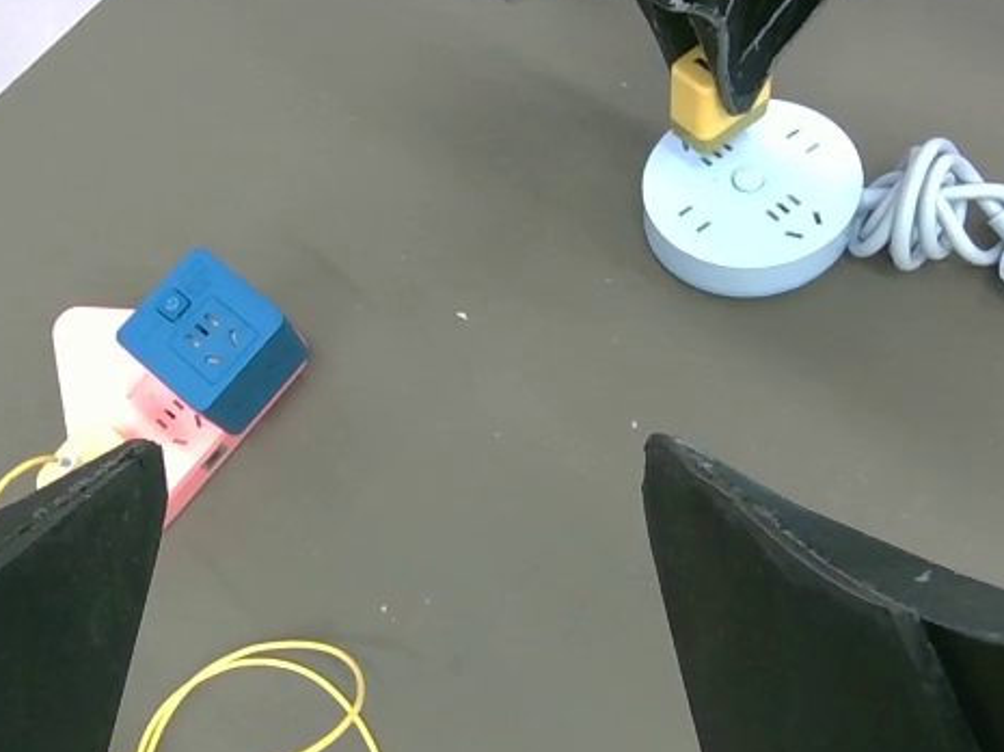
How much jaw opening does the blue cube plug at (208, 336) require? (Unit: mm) 80 millimeters
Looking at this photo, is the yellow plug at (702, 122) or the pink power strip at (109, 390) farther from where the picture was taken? the pink power strip
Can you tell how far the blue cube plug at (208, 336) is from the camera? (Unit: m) 0.381 meters
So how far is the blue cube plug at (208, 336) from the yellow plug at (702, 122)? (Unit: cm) 24.3 centimeters
